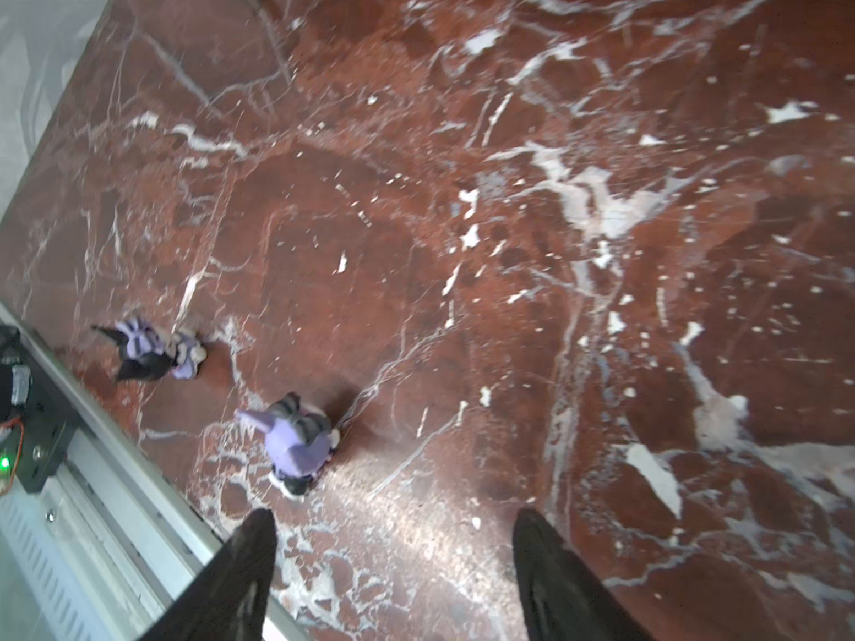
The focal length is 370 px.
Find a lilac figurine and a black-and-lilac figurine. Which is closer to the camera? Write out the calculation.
Lilac figurine: pixel (301, 438), depth ≈ 17.9 cm
Black-and-lilac figurine: pixel (158, 353), depth ≈ 24.0 cm
Depths: 17.9 < 24.0
Closer to the camera: lilac figurine
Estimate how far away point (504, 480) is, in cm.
17.6
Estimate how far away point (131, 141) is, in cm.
38.5
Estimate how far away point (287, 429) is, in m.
0.186
